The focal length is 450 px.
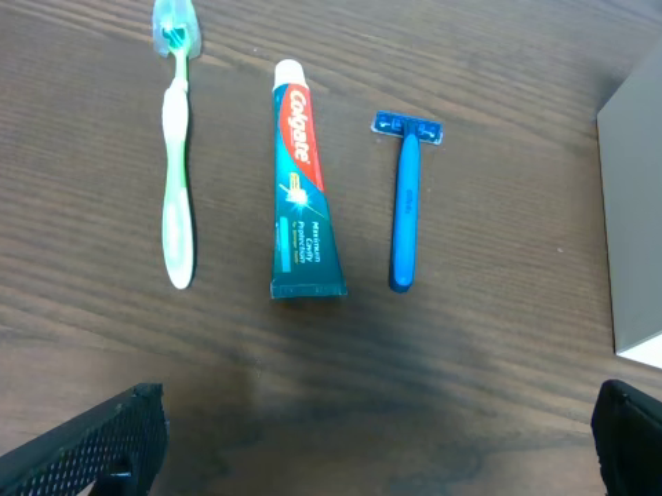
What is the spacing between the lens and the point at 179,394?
0.18 meters

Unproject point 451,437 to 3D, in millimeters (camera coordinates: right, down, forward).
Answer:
(51, 80, 185)

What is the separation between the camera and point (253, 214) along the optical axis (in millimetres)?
229

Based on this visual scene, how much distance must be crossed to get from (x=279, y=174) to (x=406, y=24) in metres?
0.19

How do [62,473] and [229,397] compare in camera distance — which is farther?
[229,397]

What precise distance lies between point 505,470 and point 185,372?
0.454 feet

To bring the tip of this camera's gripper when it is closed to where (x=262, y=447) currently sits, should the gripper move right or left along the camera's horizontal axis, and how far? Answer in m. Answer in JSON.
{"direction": "left", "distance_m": 0.034}

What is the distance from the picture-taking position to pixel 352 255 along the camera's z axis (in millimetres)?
224

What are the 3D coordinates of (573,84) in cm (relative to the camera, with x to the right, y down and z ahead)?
(18.5, -12.5, 32.5)

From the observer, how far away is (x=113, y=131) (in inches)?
9.59

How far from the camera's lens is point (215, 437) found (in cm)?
17.6

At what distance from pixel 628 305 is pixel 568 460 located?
86 mm

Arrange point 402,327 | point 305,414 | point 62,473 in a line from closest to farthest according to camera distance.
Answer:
1. point 62,473
2. point 305,414
3. point 402,327

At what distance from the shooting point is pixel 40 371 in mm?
181

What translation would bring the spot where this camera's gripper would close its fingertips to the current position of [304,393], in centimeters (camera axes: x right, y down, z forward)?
(-1.9, 2.6, 9.3)

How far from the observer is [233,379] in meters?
0.19

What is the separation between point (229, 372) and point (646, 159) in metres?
0.24

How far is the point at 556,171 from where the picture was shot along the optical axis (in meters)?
0.27

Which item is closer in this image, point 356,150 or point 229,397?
point 229,397

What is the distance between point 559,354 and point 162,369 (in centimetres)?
18.1

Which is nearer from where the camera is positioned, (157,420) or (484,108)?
(157,420)

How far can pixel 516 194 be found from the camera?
0.26 metres

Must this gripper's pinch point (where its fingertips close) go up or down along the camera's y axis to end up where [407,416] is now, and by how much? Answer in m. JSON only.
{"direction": "down", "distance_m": 0.038}

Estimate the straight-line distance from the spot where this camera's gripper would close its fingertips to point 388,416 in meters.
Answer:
0.10

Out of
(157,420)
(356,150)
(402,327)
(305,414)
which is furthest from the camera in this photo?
(356,150)

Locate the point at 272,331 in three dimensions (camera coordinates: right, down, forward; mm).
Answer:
(-25, 37, 199)

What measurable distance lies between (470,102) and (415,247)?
13.5 cm
